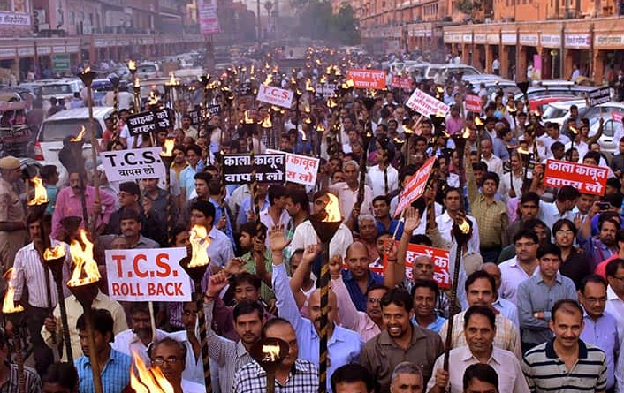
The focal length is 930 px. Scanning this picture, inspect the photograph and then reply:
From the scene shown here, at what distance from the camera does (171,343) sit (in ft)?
17.6

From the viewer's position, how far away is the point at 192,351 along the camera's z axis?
6.15 metres

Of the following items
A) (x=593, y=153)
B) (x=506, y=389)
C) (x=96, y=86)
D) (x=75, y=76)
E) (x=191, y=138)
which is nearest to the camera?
(x=506, y=389)

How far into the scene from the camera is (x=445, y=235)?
8.94 m

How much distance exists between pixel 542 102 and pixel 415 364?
20854 mm

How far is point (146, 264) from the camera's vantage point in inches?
248

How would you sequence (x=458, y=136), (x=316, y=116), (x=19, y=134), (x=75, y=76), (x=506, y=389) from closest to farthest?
(x=506, y=389)
(x=458, y=136)
(x=316, y=116)
(x=19, y=134)
(x=75, y=76)

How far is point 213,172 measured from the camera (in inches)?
475

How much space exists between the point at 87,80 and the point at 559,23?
103ft

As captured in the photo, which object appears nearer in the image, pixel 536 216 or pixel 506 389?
pixel 506 389

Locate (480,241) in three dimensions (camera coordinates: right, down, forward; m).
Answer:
(1.77, 0.48, 9.77)

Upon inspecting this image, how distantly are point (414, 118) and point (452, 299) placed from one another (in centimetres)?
1382

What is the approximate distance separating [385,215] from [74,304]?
11.4ft

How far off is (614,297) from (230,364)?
297 cm

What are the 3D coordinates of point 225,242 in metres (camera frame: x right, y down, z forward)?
(-0.81, 0.43, 8.82)

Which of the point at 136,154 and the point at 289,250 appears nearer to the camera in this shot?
the point at 289,250

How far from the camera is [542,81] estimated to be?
3029cm

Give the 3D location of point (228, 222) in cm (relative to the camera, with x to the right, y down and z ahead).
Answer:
(-91, 28, 1024)

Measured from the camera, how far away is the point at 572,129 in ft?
52.4

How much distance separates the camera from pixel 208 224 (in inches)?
332

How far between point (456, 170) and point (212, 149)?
5.96 meters

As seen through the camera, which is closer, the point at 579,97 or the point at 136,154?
the point at 136,154

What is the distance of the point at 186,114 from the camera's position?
21.9m
